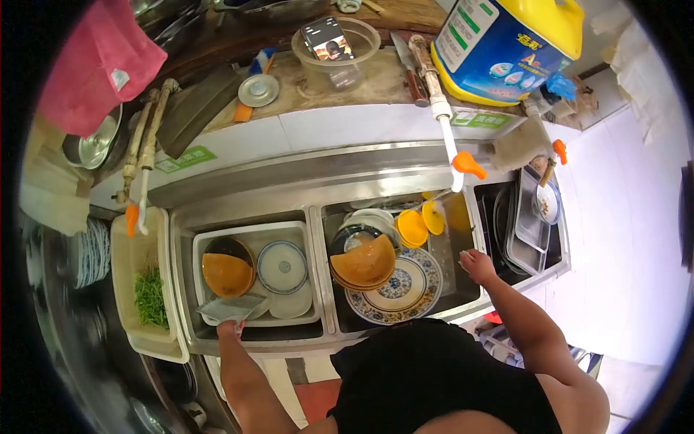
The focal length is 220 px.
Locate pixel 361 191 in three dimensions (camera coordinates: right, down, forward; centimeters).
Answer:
(1.0, -7.6, 70.4)

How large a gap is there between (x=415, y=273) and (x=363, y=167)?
0.425 meters

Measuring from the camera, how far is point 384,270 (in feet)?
2.594

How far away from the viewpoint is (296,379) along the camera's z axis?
1140 millimetres

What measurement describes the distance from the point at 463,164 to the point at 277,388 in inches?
66.91

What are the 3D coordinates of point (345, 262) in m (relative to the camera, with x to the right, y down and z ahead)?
(-0.049, 0.175, 0.825)

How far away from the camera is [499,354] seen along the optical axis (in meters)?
1.016

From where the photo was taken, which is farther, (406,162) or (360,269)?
(360,269)

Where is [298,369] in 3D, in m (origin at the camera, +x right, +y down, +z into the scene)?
(-0.387, 0.995, 1.148)

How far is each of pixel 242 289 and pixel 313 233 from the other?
1.141 feet

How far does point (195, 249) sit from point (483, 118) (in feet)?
3.416

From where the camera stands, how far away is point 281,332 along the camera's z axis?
2.242ft

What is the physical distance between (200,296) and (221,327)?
0.244 meters

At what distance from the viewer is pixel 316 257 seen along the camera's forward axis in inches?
25.67

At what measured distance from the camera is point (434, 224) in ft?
2.837

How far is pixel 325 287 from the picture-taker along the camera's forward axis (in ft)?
2.092

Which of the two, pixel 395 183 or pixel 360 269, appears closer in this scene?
pixel 395 183

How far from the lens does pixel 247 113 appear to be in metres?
0.370

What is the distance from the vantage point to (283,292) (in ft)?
2.436

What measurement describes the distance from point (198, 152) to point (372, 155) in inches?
18.25
